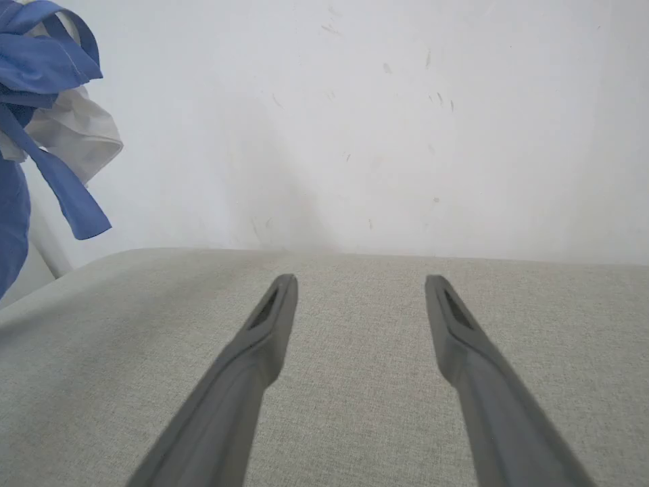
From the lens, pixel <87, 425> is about 28.4 centimetres away.
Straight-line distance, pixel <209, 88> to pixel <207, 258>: 31.8 centimetres.
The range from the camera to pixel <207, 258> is 56.4 centimetres.
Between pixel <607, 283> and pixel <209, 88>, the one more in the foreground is pixel <607, 283>.
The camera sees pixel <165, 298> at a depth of 44.9 centimetres.
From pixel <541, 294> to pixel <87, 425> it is 43.7 centimetres.
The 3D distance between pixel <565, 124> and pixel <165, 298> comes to 59.6 centimetres.
